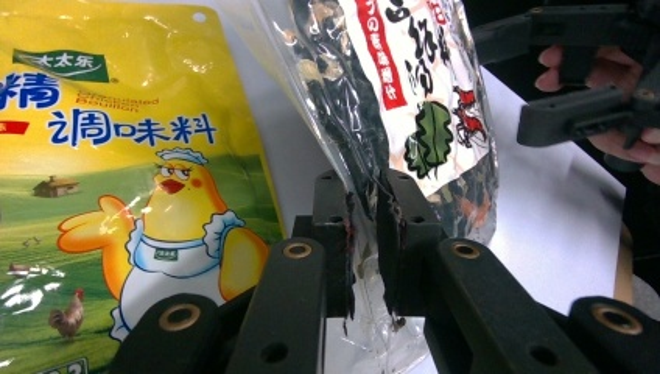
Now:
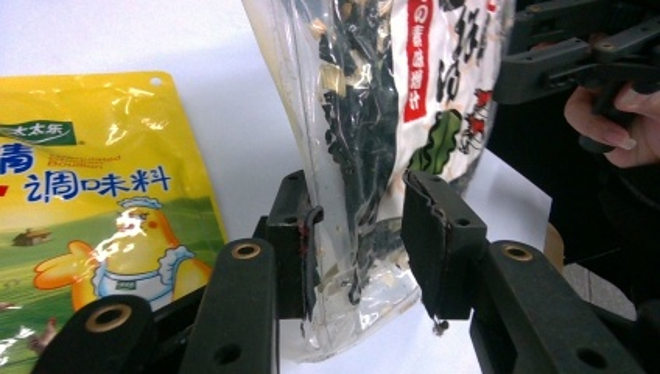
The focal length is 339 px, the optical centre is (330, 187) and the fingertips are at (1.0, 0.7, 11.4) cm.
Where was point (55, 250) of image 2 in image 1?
[83, 204]
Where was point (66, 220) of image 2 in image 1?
[96, 169]
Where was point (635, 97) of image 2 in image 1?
out of view
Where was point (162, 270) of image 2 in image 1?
[208, 239]
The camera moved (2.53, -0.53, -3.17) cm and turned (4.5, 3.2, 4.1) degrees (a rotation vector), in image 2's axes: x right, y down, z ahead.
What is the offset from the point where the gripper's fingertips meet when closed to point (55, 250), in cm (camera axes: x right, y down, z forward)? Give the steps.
Match in image 1: (83, 204)
Lens distortion: small
Without the rotation = (83, 204) rotated by (-4.5, -3.2, -4.1) degrees = (53, 252)
Shift in x = 53 - 55 = -2 px, too small to triangulate
Depth by eye ~ 13.5 cm
Right of the camera = (x - centre x) * depth / focal length = (55 - 330) * 13.5 / 339 = -11.0 cm
Down from the camera = (y - centre y) * depth / focal length = (250 - 187) * 13.5 / 339 = 2.5 cm
Offset = (right, down, depth) - fingertips = (-11.0, 2.5, 13.5) - (1.0, 0.7, 11.4) = (-12.0, 1.8, 2.1) cm
Between the fingers? no
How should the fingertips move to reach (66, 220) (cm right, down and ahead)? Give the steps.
Match in image 1: (96, 169)
Lens distortion: small
Without the rotation = (96, 169) rotated by (-4.5, -3.2, -4.1) degrees = (67, 214)
Shift in y = 214 - 220 = -6 px, too small to triangulate
Depth by eye ~ 14.4 cm
Right of the camera = (x - centre x) * depth / focal length = (66 - 330) * 14.4 / 339 = -11.2 cm
Down from the camera = (y - centre y) * depth / focal length = (220 - 187) * 14.4 / 339 = 1.4 cm
Offset = (right, down, depth) - fingertips = (-11.2, 1.4, 14.4) - (1.0, 0.7, 11.4) = (-12.2, 0.7, 3.0) cm
Between the fingers? no
